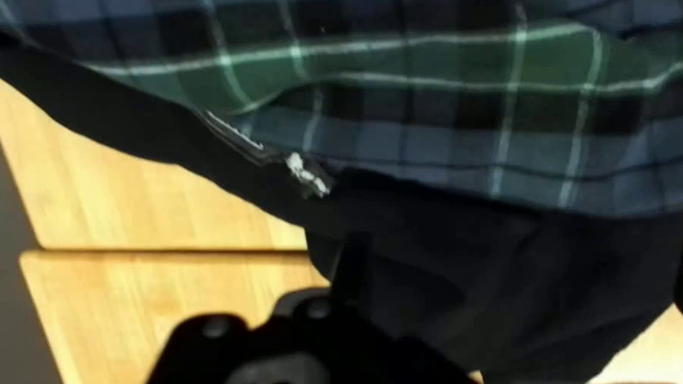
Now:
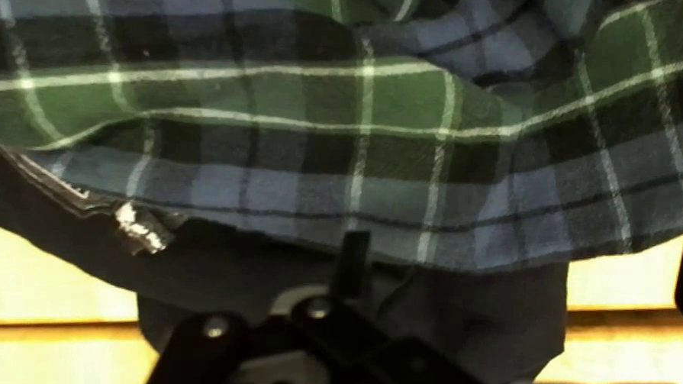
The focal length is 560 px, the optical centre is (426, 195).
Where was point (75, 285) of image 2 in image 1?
[253, 219]
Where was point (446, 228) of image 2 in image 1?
[588, 178]
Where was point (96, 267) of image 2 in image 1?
[272, 207]
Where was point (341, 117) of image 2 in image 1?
[491, 76]
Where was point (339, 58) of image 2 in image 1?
[494, 25]
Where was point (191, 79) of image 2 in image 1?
[361, 51]
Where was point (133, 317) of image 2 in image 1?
[302, 247]
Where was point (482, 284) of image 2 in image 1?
[617, 226]
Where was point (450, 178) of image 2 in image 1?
[593, 130]
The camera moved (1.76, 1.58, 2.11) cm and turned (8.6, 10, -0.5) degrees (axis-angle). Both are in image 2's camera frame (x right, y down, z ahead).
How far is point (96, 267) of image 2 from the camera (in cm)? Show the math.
Same point in image 1: (272, 207)
Lens distortion: small
With the camera's turn undone = (272, 207) rotated by (-8.6, -10, 0.5) degrees = (156, 294)
Shift in x = 156 − 96 = 60 px
Pixels from centre = 156 − 426 = -270 px
Depth = (focal length × move right − pixels from centre × move ahead) ÷ shift = (560 × 1.76 − (-270) × 2.11) ÷ 60 = (985.6 − (-569.7)) ÷ 60 = 1555.3 ÷ 60 = 25.9 cm
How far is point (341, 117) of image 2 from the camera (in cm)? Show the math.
Same point in image 1: (491, 76)
Lens distortion: small
With the camera's turn undone = (491, 76) rotated by (-8.6, -10, 0.5) degrees = (393, 162)
Shift in x = 393 − 341 = 52 px
Pixels from centre = 393 − 426 = -33 px
Depth = (focal length × move right − pixels from centre × move ahead) ÷ shift = (560 × 1.76 − (-33) × 2.11) ÷ 52 = (985.6 − (-69.63)) ÷ 52 = 1055.23 ÷ 52 = 20.3 cm
